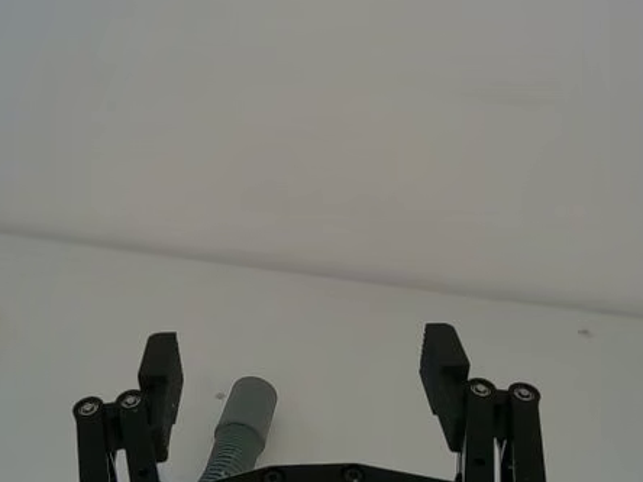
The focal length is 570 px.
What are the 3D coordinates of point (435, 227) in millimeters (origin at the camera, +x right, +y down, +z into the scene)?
(85, -9, 439)

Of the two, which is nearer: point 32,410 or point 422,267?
point 32,410

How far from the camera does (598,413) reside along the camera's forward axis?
0.346m

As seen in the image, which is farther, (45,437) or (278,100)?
(278,100)

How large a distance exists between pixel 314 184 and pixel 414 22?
0.431 ft

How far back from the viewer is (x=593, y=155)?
40.1cm

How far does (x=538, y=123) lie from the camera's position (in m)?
0.395

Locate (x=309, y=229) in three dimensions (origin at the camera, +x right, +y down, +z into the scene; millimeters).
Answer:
(-10, -9, 453)

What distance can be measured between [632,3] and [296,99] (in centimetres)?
20.8

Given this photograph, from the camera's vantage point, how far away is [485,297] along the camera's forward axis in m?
0.452

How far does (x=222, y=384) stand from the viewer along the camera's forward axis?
33.8 cm

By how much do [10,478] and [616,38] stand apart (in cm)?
41.9

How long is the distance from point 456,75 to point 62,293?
0.314m

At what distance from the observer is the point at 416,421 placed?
32.5cm

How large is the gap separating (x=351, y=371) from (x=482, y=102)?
19.8 centimetres

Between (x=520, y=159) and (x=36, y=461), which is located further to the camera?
(x=520, y=159)

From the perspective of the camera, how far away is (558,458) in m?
0.311

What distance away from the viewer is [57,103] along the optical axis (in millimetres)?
425

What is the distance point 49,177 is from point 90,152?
0.048m

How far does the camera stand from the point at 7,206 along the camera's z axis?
0.475 metres

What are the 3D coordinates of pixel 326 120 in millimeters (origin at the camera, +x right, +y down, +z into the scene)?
(3, -84, 408)
